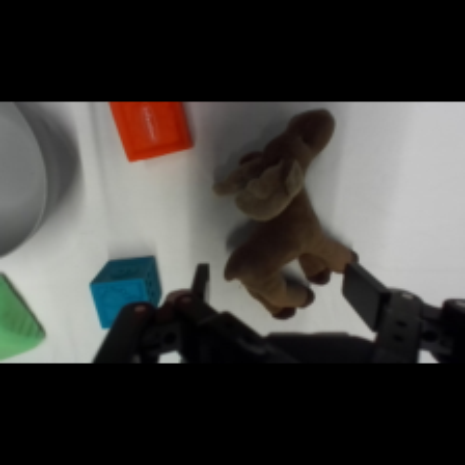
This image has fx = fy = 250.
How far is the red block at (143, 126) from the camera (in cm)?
20.7
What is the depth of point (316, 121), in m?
0.224
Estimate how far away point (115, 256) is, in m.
0.298
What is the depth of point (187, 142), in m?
0.219
